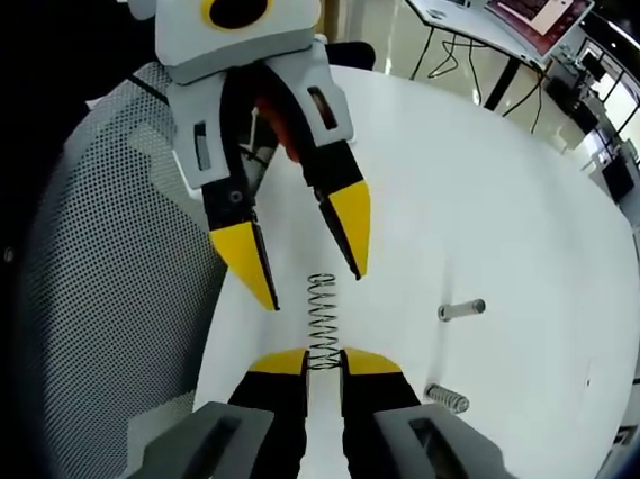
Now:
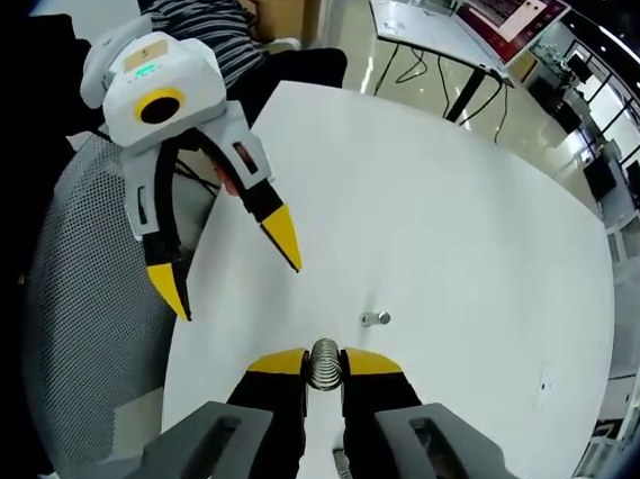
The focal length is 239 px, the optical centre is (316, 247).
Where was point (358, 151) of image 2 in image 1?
[416, 134]
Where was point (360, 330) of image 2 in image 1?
[439, 325]
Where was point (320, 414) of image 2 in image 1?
hidden
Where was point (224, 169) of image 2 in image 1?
moved
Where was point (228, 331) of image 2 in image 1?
[281, 332]
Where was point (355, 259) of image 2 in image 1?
[428, 246]
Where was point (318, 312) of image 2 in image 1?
[391, 307]
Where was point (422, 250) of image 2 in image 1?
[489, 239]
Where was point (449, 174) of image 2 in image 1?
[502, 164]
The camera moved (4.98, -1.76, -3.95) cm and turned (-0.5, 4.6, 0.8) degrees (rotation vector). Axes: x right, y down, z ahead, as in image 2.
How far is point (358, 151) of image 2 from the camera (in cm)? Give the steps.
Match in image 1: (416, 134)
Lens distortion: too large to triangulate
Depth by eye ≈ 32.8 cm
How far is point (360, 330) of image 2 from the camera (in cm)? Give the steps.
Match in image 1: (439, 325)
Lens distortion: too large to triangulate
Depth by eye ≈ 24.6 cm
